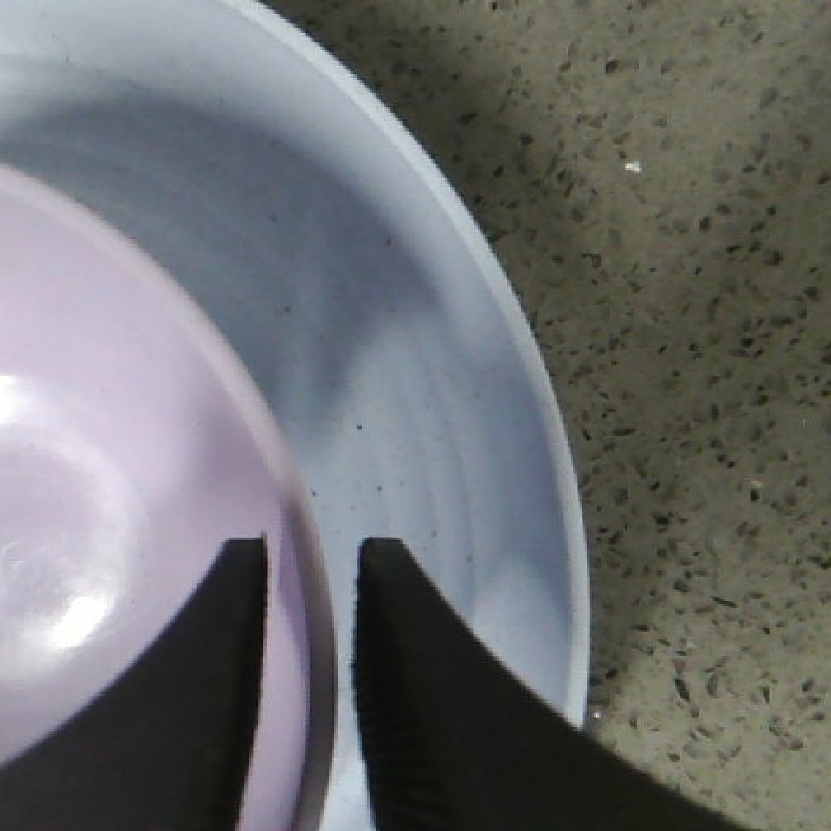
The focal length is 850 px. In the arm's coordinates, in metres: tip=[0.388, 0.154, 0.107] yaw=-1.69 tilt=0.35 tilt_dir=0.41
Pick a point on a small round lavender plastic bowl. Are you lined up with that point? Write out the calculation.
Small round lavender plastic bowl: pixel (16, 442)
Spot straight below the gripper: (316, 603)
Gap right in the image: about -0.061 m
Gap up in the image: about 0.017 m
Image right, in the arm's axes = (cos(yaw), sin(yaw)) = (cos(-1.69), sin(-1.69)) = (-0.119, -0.993)
Image up, in the arm's axes = (-sin(yaw), cos(yaw)) = (0.993, -0.119)
Move = gap right * image right + gap up * image up = -0.061 * (-0.119, -0.993) + 0.017 * (0.993, -0.119) = (0.024, 0.059) m
New position = tip + move = (0.388, 0.154) + (0.024, 0.059) = (0.412, 0.213) m
Distance to move = sqrt(0.024^2 + 0.059^2) = 0.064 m
Lined up (within 0.02 m)? 0.064 >= 0.02, so no
